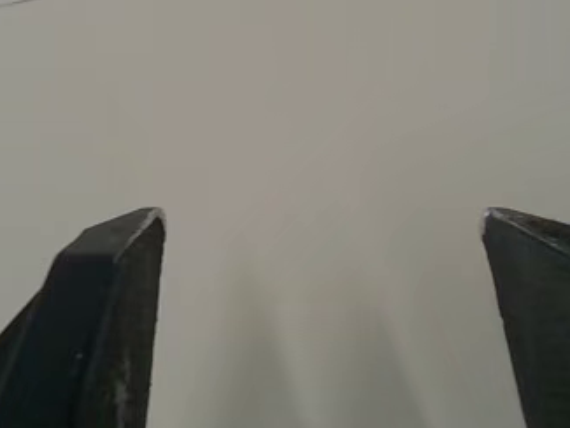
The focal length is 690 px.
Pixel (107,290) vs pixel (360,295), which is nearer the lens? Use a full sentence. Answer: Measured from the camera, the closer of pixel (107,290) and pixel (360,295) is pixel (107,290).
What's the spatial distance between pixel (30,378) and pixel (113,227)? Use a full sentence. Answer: Pixel (30,378) and pixel (113,227) sit about 2.6 cm from each other.
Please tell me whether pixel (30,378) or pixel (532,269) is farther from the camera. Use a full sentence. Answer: Between pixel (30,378) and pixel (532,269), the one lying at greater depth is pixel (532,269).
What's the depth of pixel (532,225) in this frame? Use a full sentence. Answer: The depth of pixel (532,225) is 8.8 cm.
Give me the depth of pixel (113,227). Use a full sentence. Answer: The estimated depth of pixel (113,227) from the camera is 8.4 cm.
